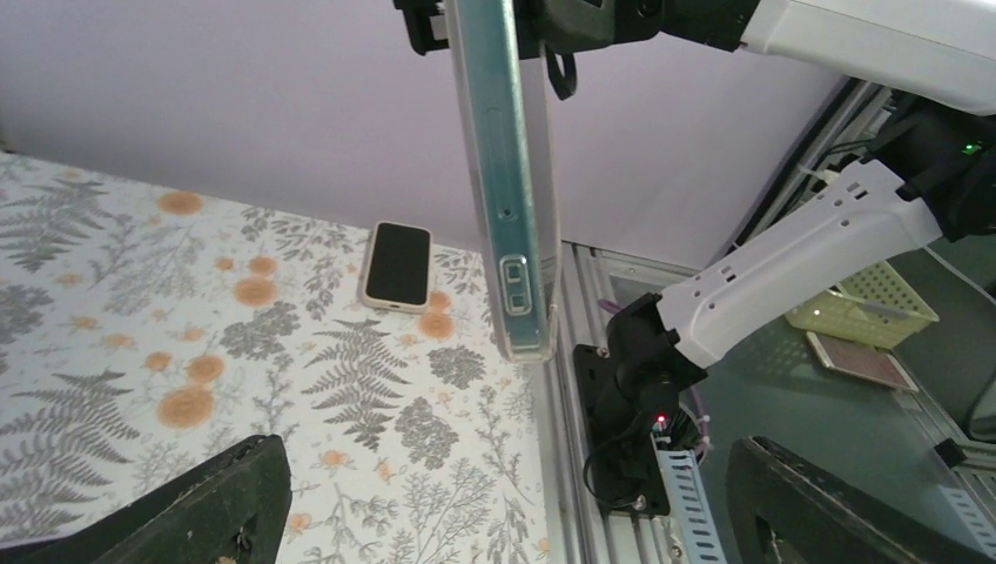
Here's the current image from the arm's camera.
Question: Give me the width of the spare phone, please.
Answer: 7.8 centimeters

